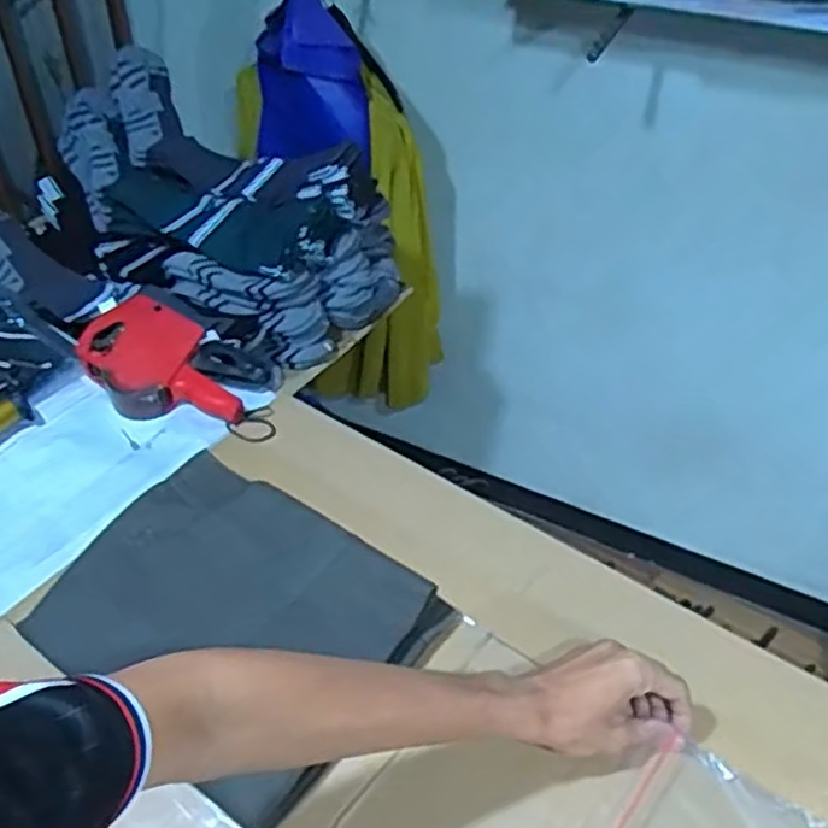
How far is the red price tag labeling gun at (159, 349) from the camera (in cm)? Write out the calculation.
Edge pixels: (78, 337), (243, 417)
True size ~ 21.0 cm
Size in pixels = sqrt((243 - 78)**2 + (417 - 337)**2) = 183 px
Focal length ~ 830 px
Distance = focal length * true size / size in pixels = 830 * 21.0 / 183 = 95.2 cm
